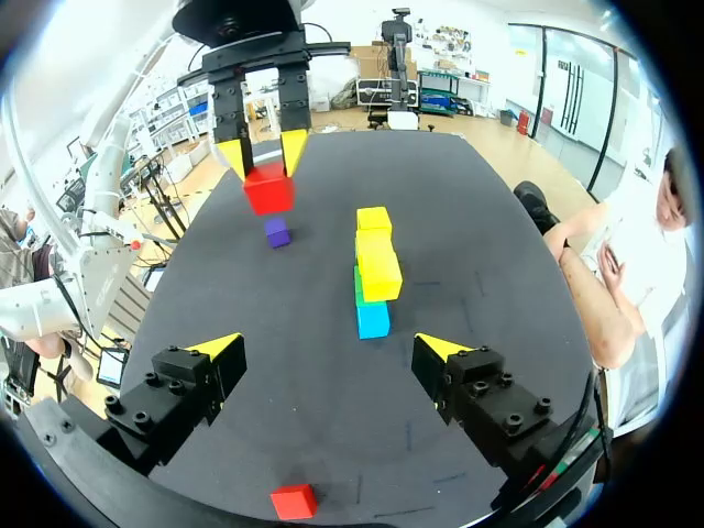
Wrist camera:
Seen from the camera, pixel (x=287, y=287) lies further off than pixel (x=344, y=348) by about 58 mm.
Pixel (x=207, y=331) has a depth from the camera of 252 mm.
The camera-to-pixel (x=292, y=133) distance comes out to 146 mm.
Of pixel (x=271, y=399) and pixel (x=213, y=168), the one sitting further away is pixel (x=213, y=168).
